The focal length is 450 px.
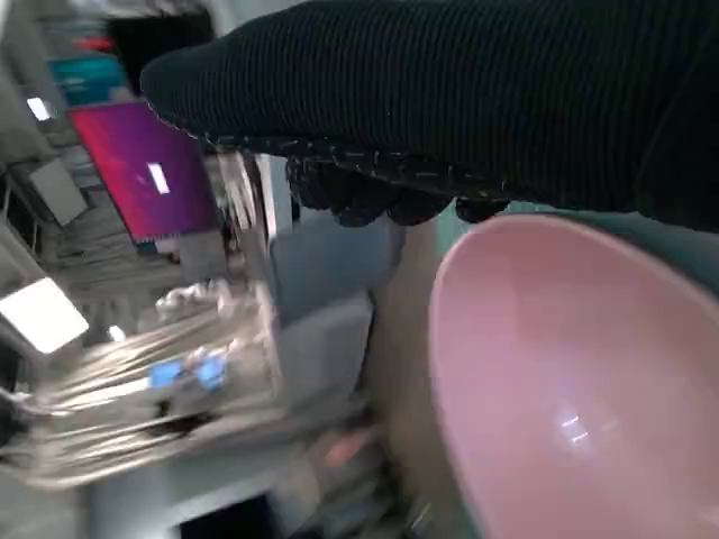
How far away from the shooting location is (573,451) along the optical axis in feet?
0.855

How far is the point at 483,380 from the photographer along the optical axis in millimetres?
282

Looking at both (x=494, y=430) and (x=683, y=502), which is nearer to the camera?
(x=683, y=502)

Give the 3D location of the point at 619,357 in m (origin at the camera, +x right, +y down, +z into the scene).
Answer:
(0.131, 0.045, 0.225)

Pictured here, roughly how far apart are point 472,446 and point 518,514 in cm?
4.5

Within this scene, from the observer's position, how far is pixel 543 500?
0.863 ft

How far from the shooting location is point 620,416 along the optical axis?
0.771ft

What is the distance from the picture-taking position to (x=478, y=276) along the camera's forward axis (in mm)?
246

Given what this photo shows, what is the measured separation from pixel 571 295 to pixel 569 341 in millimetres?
34

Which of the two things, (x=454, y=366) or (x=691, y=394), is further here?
(x=454, y=366)

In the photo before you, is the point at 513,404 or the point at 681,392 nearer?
the point at 681,392

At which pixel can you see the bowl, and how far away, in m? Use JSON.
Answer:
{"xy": [562, 383], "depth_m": 0.262}

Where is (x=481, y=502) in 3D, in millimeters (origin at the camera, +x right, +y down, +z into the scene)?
(76, 146, 279)

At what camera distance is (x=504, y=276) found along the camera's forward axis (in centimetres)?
24.1

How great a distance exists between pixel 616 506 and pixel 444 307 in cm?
13.6

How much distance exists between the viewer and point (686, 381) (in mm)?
196

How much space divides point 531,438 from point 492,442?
2.4cm

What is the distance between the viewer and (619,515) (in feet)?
0.761
